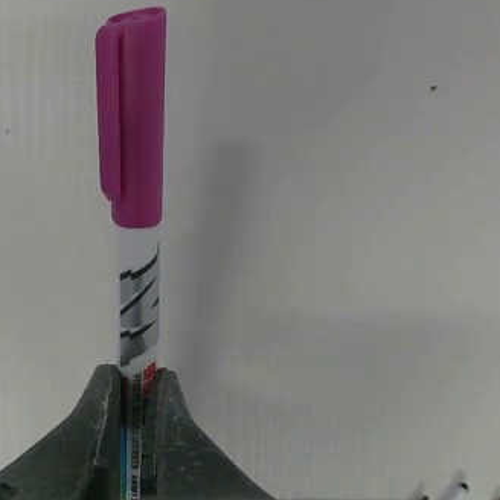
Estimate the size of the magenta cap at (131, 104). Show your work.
Physical size ≈ 4.0 cm
Opposite edges: (131, 11), (131, 227)
Size in the image = 227 - 11 = 216 px
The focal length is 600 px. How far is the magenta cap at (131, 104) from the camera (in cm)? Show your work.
Distance = focal length × physical size / size in the image = 600 × 4.0 / 216 = 11.1 cm
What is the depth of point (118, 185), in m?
0.119
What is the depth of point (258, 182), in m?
0.187
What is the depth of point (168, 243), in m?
0.187
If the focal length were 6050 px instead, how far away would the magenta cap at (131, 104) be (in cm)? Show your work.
Distance = focal length × physical size / size in the image = 6050 × 4.0 / 216 = 112.0 cm
